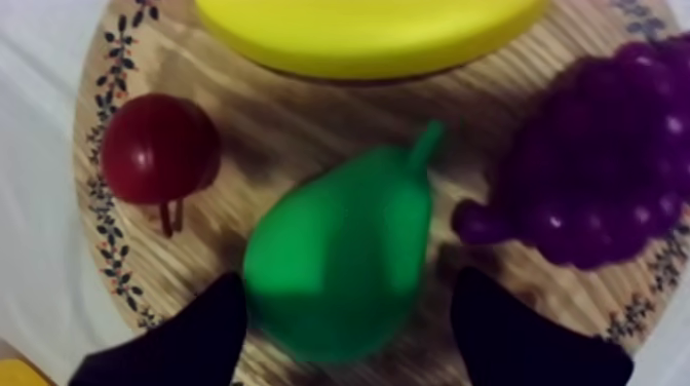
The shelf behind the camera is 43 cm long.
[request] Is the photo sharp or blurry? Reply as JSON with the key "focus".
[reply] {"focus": "blurry"}
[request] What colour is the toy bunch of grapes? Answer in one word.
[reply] Purple
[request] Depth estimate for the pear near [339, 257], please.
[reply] Approx. 12.1 cm.
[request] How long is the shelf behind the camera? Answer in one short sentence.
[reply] The shelf is 43 cm long.
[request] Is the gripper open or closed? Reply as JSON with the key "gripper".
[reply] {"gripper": "open"}
